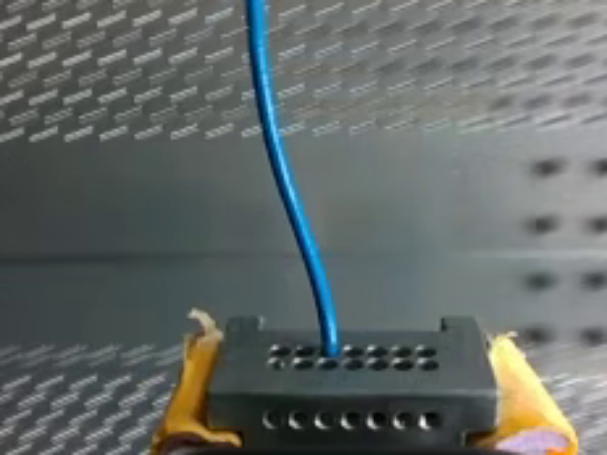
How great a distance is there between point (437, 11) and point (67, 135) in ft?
0.70

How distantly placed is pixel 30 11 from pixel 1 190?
0.329 ft

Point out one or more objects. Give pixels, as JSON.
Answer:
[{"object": "connector", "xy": [353, 382]}]

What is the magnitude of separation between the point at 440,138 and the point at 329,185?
6.5 cm

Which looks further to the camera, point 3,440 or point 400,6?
point 3,440

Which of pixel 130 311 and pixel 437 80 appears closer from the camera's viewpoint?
pixel 437 80

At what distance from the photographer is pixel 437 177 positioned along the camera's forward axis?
426 millimetres

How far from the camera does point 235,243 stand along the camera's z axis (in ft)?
1.46

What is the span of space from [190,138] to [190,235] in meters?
0.05

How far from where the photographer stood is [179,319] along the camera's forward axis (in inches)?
17.77

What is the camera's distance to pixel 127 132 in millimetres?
447

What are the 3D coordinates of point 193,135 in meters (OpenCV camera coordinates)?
(-0.061, -0.051, 0.442)

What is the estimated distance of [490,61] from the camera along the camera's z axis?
41.8 centimetres

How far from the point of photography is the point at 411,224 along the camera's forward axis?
0.43 meters

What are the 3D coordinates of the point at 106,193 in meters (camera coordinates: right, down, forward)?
(-0.110, -0.019, 0.451)

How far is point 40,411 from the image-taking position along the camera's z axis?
466 millimetres

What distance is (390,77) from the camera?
42.6cm
